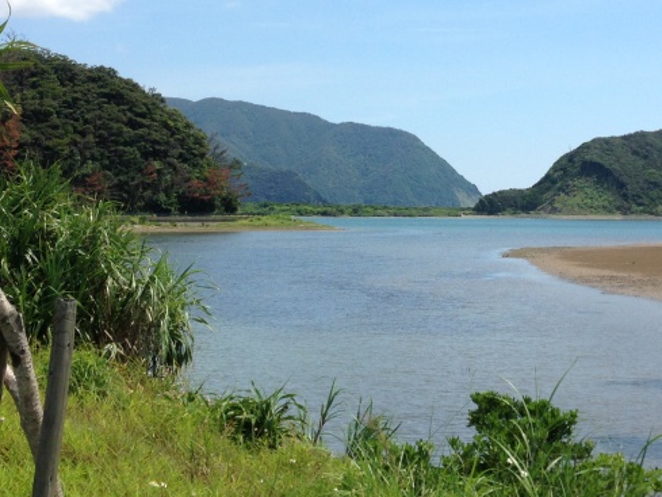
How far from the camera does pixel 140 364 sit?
1139 cm

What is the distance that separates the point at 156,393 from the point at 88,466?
139 inches

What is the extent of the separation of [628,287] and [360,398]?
22289mm

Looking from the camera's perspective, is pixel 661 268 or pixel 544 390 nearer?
pixel 544 390

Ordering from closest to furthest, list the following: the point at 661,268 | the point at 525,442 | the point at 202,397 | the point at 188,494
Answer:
the point at 188,494 → the point at 525,442 → the point at 202,397 → the point at 661,268

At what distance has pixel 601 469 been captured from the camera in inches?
271

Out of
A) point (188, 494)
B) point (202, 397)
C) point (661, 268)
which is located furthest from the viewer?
point (661, 268)

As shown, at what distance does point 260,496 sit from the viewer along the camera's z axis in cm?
650

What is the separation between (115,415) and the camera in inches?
336

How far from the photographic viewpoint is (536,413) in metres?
7.71

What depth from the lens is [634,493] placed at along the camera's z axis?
20.5ft

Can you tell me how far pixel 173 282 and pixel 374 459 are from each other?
589 cm

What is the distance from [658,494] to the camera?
9945mm

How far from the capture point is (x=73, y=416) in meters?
8.24

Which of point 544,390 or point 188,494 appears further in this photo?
point 544,390

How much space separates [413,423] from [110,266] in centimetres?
422

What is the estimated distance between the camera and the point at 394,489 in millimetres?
6346

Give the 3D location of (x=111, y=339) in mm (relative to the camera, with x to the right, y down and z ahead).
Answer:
(-2607, 1073, 11762)

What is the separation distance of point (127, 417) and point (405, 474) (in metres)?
2.68

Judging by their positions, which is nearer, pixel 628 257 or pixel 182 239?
pixel 628 257

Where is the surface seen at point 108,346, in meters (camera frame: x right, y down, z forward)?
(-2.49, 1.09, 11.10)

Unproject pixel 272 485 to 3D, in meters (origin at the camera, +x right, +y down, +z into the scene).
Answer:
(-0.38, 1.63, 6.71)

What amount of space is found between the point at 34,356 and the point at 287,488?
4421 mm
